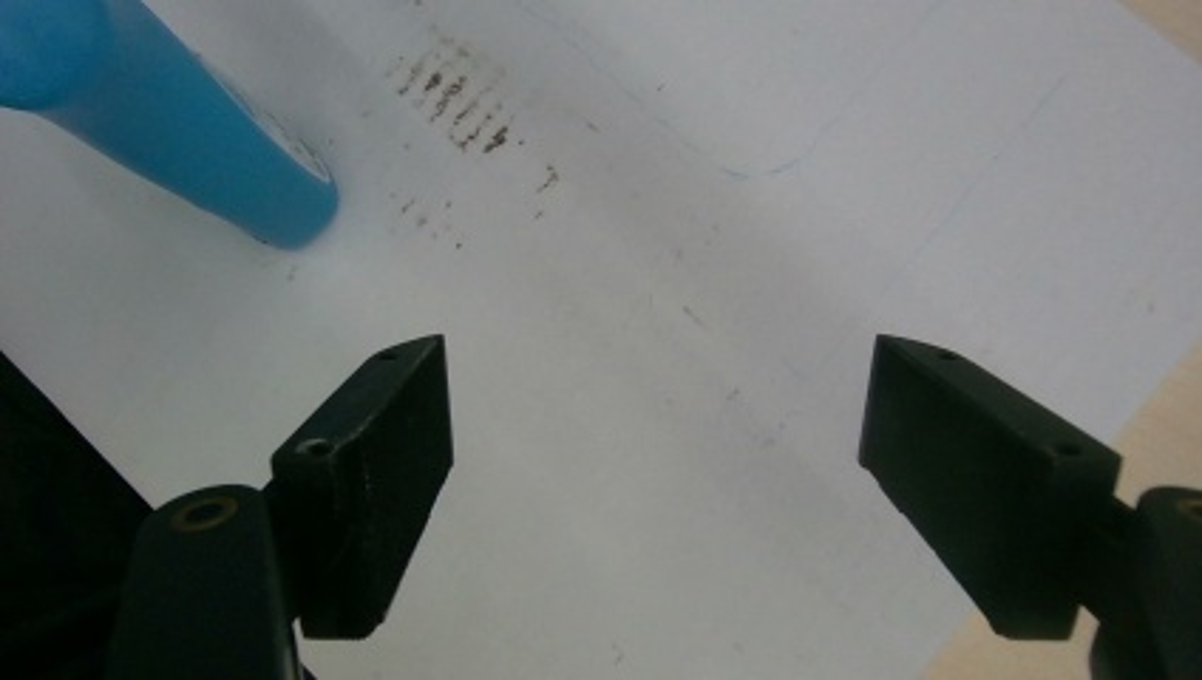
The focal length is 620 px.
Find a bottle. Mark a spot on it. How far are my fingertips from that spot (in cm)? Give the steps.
Where the fingertips would meet: pixel (648, 375), depth ≈ 11.2 cm
Bottle: pixel (171, 134), depth ≈ 18.8 cm
Forward = object depth - fingertip depth = 18.8 - 11.2 = 7.6 cm
Right of the fingertips ≈ -14.1 cm
Down from the fingertips ≈ -7.0 cm
Straight-line distance = √(forward² + right² + down²) = √(7.6² + (-14.1)² + (-7.0)²) = 17.5 cm
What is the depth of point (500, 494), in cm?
28.1
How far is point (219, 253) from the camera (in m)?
0.298
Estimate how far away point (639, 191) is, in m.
0.297
